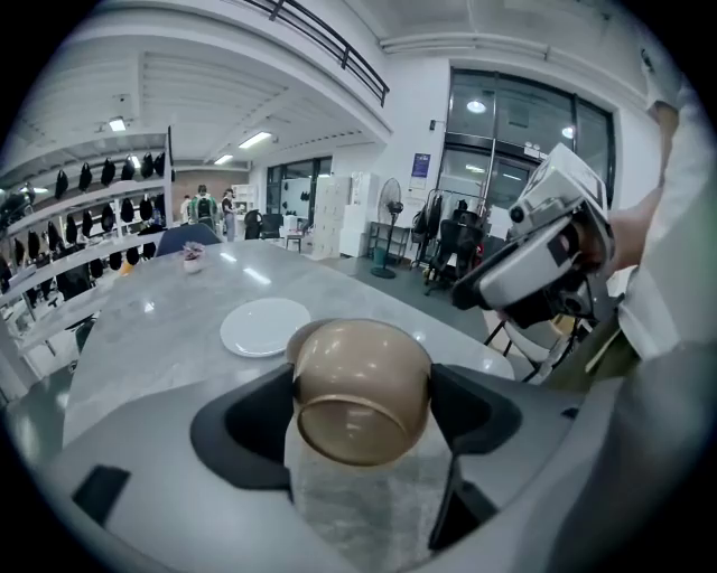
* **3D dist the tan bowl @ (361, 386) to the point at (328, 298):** 330 mm.
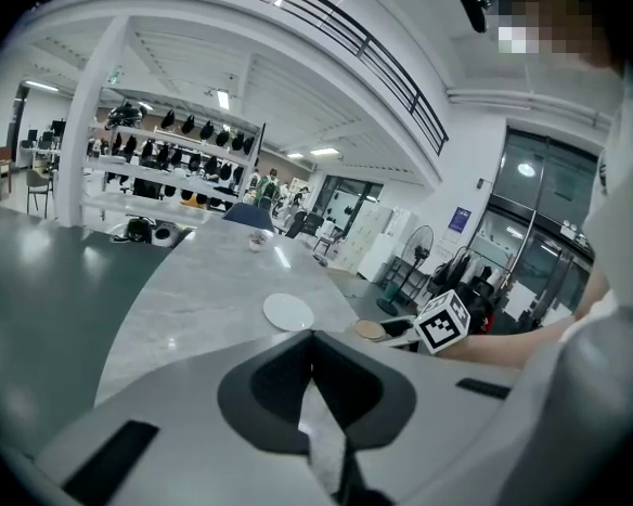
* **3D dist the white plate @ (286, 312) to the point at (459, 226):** 3460 mm.
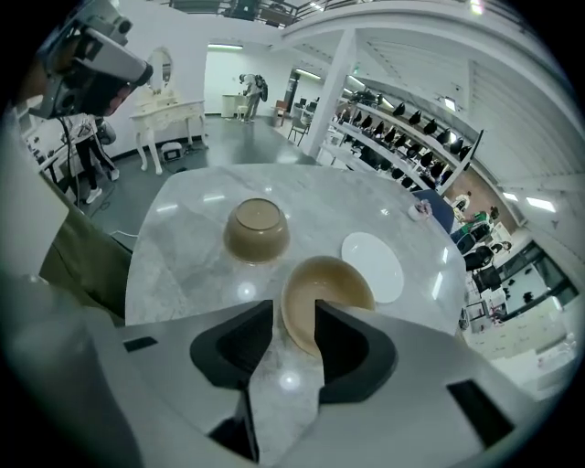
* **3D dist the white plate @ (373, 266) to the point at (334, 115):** 2665 mm.
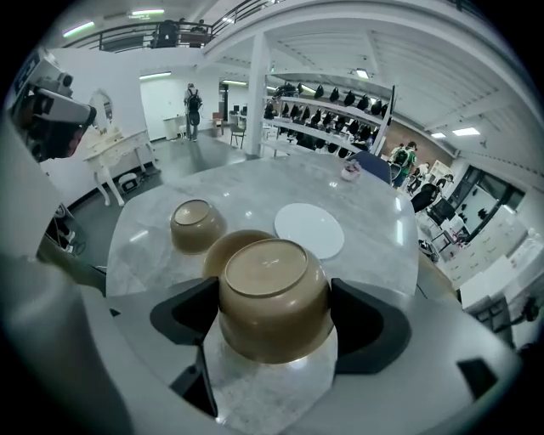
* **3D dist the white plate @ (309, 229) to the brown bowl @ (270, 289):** 214 mm.
